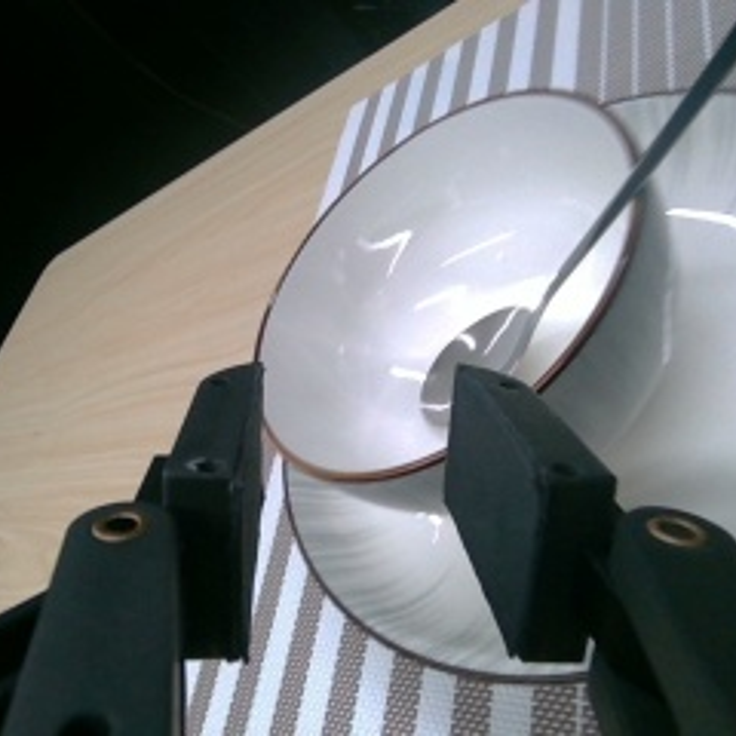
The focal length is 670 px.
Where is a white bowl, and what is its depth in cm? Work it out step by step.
Pixel: (443, 240)
Edges: (333, 210), (487, 311)
Apparent size = sqrt((487 - 333)^2 + (311 - 210)^2) = 184 px
Real size: about 5.8 cm
Distance from the camera = focal length * real size / apparent size = 670 * 5.8 / 184 = 21.1 cm
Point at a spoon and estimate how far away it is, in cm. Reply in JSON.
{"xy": [513, 317], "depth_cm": 19.2}
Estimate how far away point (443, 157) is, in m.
0.199
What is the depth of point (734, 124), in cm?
18.5
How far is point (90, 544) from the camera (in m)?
0.066
